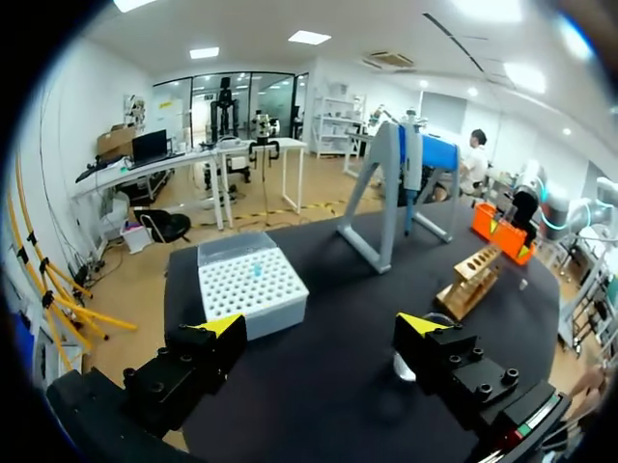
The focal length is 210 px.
Seen from the camera, the spot at 207,105 lies at a depth of 3.8m.
The direct distance between the spot at 207,105 and the spot at 396,159 works out to 5.7m.
Along the camera's viewing axis, the spot at 333,339 is 0.3m out.
The distance from the camera to the spot at 407,181 is 0.3m.
From where the picture was taken, the spot at 396,159 is about 0.3m away.
From the viewpoint, the spot at 311,137 is farther than the spot at 224,121 by approximately 2.1m.
